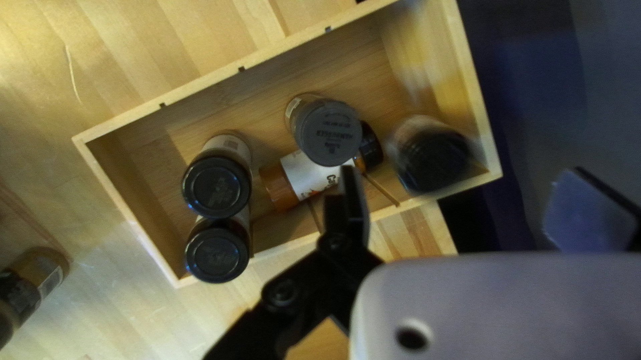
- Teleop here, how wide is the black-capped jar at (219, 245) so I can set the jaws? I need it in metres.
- 0.043 m
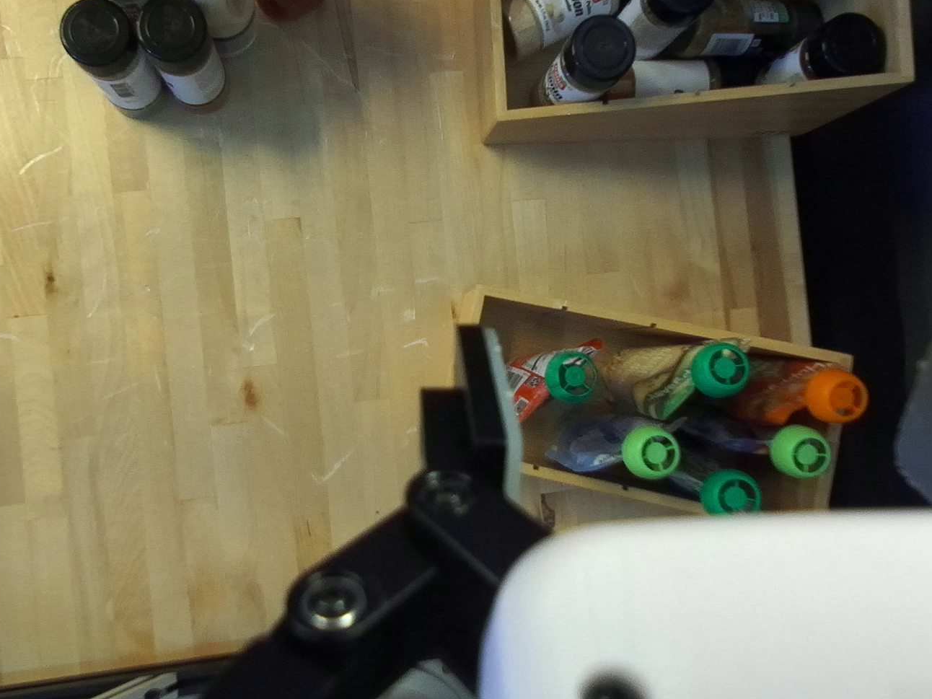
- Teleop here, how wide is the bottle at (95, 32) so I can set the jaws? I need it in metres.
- 0.038 m
